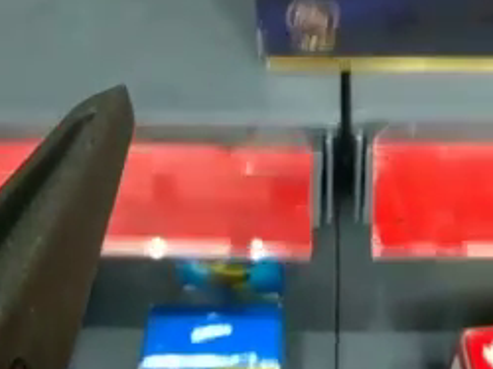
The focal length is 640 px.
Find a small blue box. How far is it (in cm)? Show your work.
Pixel: (211, 360)
Opposite edges: (140, 362), (282, 362)
Size in pixels = 282 - 140 = 142 px
Actual size: about 9.7 cm
Distance = focal length * actual size / size in pixels = 640 * 9.7 / 142 = 43.7 cm
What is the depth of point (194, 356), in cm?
43.9
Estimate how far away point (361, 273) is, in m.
0.599
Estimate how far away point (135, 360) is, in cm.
55.9
